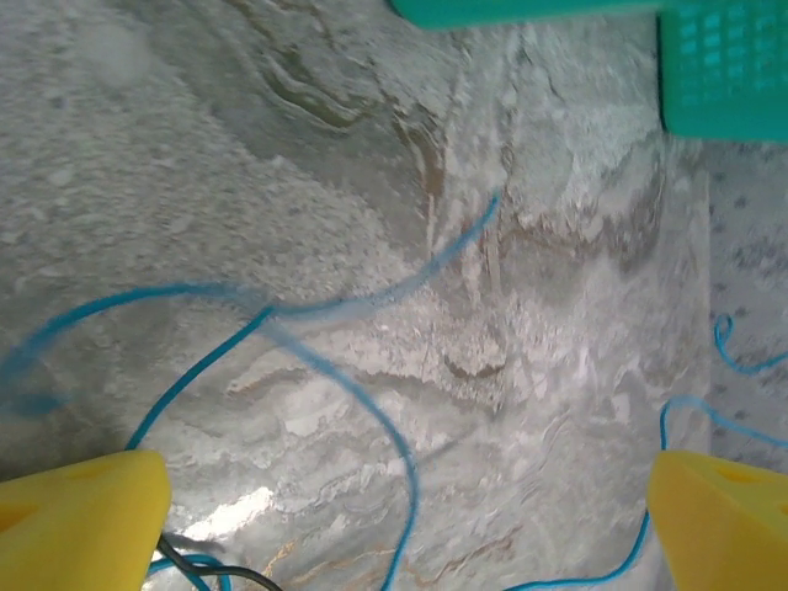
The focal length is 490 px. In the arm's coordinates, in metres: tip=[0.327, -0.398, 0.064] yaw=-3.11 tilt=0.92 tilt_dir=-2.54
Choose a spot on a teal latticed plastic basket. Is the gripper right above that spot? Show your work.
Teal latticed plastic basket: pixel (723, 52)
Where the gripper would land: (277, 432)
Gap right in the image ~ 0.274 m
Gap up in the image ~ 0.181 m
Image right, in the arm's axes = (cos(yaw), sin(yaw)) = (cos(-3.11), sin(-3.11)) = (-1.000, -0.032)
Image up, in the arm's axes = (-sin(yaw), cos(yaw)) = (0.032, -1.000)
Move = gap right * image right + gap up * image up = 0.274 * (-1.000, -0.032) + 0.181 * (0.032, -1.000) = (-0.268, -0.190) m
New position = tip + move = (0.327, -0.398) + (-0.268, -0.190) = (0.059, -0.588) m
Distance to move = sqrt((-0.268)**2 + (-0.190)**2) = 0.329 m
Lined up (within 0.02 m)? 0.329 >= 0.02, so no
